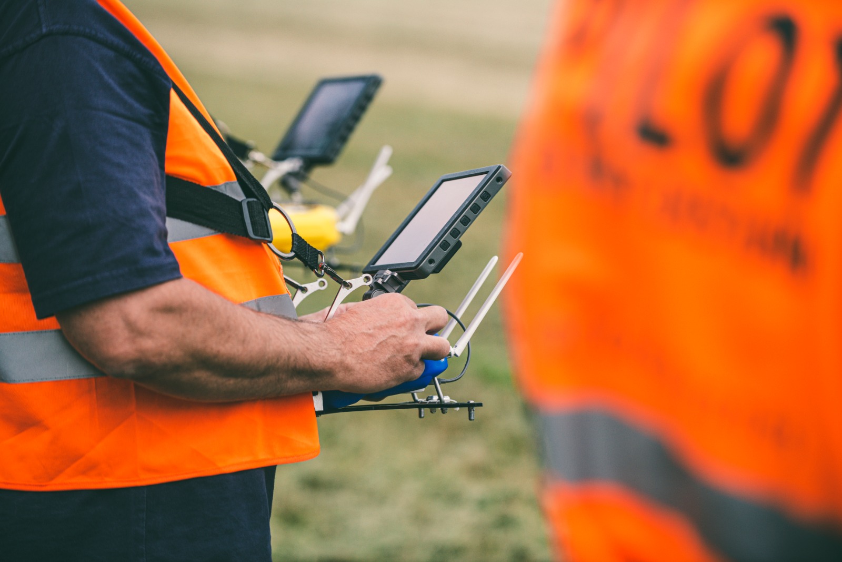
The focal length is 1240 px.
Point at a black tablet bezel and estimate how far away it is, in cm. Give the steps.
Position in the image: (445, 232)
Edge pixels: (371, 274), (504, 166)
Size in the image = sqrt((504 - 371)^2 + (274 - 166)^2) = 171 px
True size ≈ 16.9 cm
Depth = focal length * true size / size in the image = 1240 * 16.9 / 171 = 122.5 cm
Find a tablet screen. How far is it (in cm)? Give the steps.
Position in the image: (429, 220)
Edge pixels: (382, 265), (478, 174)
Size in the image = sqrt((478 - 382)^2 + (265 - 174)^2) = 132 px
True size ≈ 13.6 cm
Depth = focal length * true size / size in the image = 1240 * 13.6 / 132 = 127.8 cm
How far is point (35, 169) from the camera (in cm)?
99.7
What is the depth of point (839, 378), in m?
0.716
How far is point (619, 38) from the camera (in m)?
0.844
